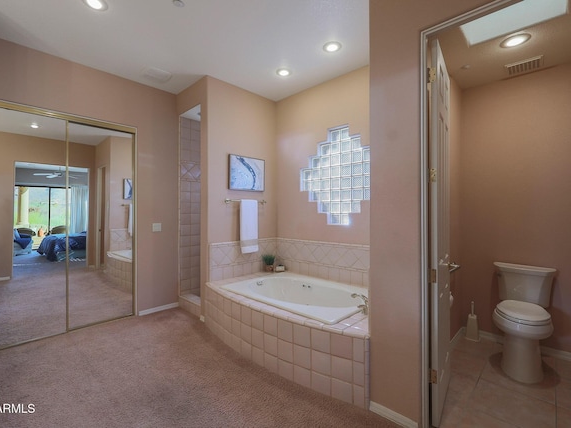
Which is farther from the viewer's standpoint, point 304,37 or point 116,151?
point 116,151

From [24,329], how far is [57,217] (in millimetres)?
1079

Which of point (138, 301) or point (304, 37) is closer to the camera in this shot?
point (304, 37)

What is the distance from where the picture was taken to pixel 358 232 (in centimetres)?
284

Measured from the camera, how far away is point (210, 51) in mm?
2506

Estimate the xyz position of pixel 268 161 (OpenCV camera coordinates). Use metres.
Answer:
(-0.23, -0.69, 3.55)

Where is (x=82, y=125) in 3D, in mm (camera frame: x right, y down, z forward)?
(-2117, -922, 2777)

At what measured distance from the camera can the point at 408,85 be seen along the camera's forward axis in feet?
5.05

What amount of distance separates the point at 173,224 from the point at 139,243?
1.51 ft

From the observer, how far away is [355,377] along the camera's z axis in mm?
1692

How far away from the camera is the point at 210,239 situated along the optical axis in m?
2.96

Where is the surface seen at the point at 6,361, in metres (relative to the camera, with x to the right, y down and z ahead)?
(-2.26, 1.20, 2.16)

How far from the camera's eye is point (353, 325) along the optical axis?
6.02 feet

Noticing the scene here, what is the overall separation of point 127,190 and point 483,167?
3827 mm

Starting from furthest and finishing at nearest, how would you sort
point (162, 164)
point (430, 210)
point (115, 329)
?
point (162, 164) > point (115, 329) > point (430, 210)

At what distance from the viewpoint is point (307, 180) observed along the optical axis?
3.30 metres

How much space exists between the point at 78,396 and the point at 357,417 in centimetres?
181

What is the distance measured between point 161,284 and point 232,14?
2941 millimetres

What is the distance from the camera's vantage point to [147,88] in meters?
3.21

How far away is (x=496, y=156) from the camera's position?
2.64 meters

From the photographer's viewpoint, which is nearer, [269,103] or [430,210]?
[430,210]

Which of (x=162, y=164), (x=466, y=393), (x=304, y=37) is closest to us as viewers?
(x=466, y=393)

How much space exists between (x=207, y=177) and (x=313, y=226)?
134cm
